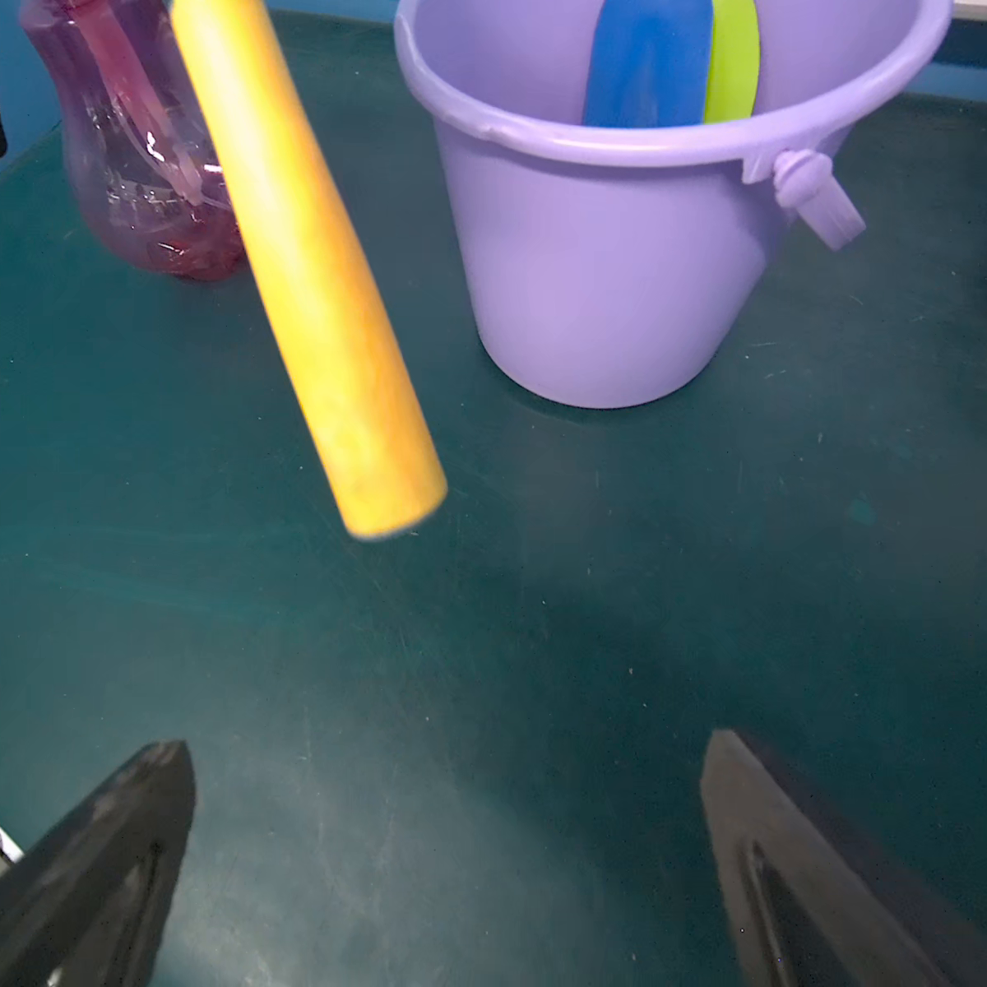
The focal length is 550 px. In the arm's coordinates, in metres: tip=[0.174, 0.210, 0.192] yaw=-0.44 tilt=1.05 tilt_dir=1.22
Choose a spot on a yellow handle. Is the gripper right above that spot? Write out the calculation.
Yellow handle: pixel (309, 261)
Spot straight below the gripper: (492, 827)
Offset right in the picture ≈ -0.026 m
Offset up in the picture ≈ 0.088 m
Picture right, in the arm's axes = (cos(yaw), sin(yaw)) = (cos(-0.44), sin(-0.44)) = (0.905, -0.426)
Picture up, in the arm's axes = (-sin(yaw), cos(yaw)) = (0.426, 0.905)
Move = offset right × picture right + offset up × picture up = -0.026 × (0.905, -0.426) + 0.088 × (0.426, 0.905) = (0.014, 0.091) m
Target = tip + move = (0.174, 0.210) + (0.014, 0.091) = (0.188, 0.301) m
Length of the move = √(0.014² + 0.091²) = 0.092 m
Lined up (within 0.02 m)? 0.092 ≥ 0.02, so no
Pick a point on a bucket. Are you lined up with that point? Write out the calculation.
Bucket: pixel (622, 231)
Spot straight below the gripper: (492, 827)
Offset right in the picture ≈ 0.066 m
Offset up in the picture ≈ 0.184 m
Picture right, in the arm's axes = (cos(yaw), sin(yaw)) = (cos(-0.44), sin(-0.44)) = (0.905, -0.426)
Picture up, in the arm's axes = (-sin(yaw), cos(yaw)) = (0.426, 0.905)
Move = offset right × picture right + offset up × picture up = 0.066 × (0.905, -0.426) + 0.184 × (0.426, 0.905) = (0.138, 0.138) m
Target = tip + move = (0.174, 0.210) + (0.138, 0.138) = (0.312, 0.348) m
Length of the move = √(0.138² + 0.138²) = 0.195 m
Lined up (within 0.02 m)? 0.195 ≥ 0.02, so no
